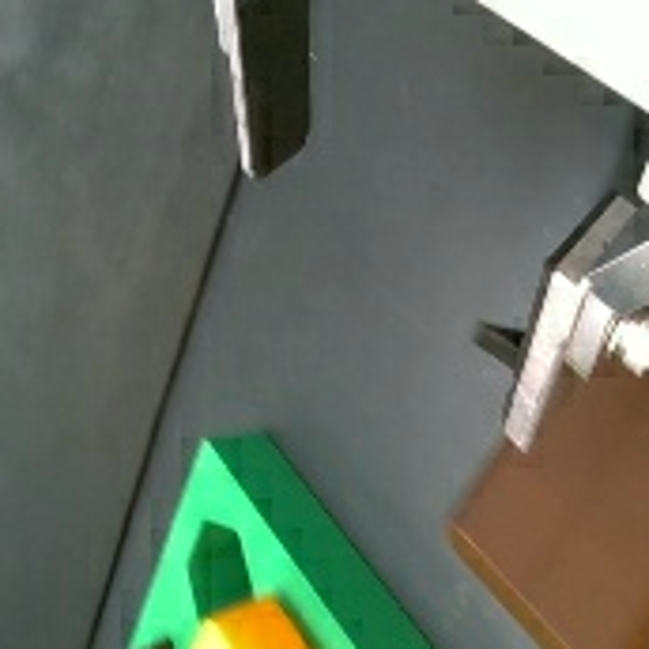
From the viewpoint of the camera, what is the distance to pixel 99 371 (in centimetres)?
41.6

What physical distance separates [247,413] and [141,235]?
11.1 centimetres

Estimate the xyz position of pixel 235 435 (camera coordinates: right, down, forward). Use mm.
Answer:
(-58, 56, 392)

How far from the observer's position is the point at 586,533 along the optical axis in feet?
0.544

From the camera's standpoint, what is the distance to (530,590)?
0.163 metres

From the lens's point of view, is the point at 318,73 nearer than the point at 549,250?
No

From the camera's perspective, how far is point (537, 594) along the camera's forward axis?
16.2 cm

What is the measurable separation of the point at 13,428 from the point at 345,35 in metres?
0.301

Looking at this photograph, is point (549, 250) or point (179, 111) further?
point (179, 111)

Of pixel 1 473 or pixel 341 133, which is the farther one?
pixel 1 473

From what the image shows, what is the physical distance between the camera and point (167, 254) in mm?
399

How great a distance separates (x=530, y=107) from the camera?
11.16 inches

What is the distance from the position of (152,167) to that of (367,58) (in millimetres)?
144

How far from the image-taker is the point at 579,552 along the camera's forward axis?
16.4cm

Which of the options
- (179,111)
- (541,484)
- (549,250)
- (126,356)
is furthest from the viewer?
(126,356)

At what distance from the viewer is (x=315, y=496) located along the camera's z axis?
13.81 inches

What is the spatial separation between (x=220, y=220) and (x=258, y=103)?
244 millimetres

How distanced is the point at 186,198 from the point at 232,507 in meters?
0.157

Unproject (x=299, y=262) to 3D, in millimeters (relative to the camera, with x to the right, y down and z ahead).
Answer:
(-15, -28, 365)

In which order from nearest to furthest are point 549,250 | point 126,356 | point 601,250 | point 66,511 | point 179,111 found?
point 601,250 < point 549,250 < point 179,111 < point 126,356 < point 66,511

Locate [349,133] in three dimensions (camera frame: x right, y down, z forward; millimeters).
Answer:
(14, -82, 347)

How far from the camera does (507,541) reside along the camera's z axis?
0.170 m

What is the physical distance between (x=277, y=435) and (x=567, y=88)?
0.716ft
